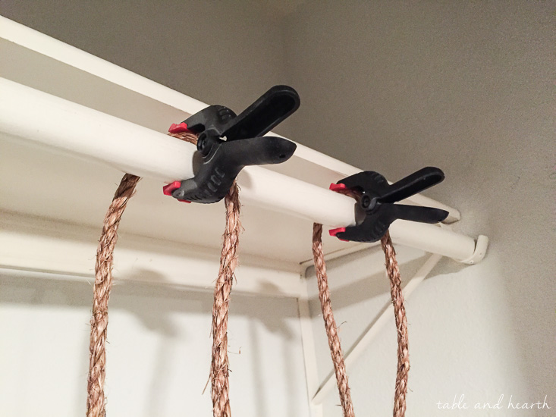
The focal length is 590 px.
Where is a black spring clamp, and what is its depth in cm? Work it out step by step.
Pixel: (233, 143)
Endpoints: (168, 195), (296, 93)
Span in pixels = sqrt((296 - 168)^2 + (195 - 93)^2) = 164 px
Actual span ≈ 11.5 cm
Depth = focal length * actual span / span in pixels = 590 * 11.5 / 164 = 41.4 cm
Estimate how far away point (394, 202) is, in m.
0.528
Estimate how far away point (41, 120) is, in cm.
37.4
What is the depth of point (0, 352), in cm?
53.6
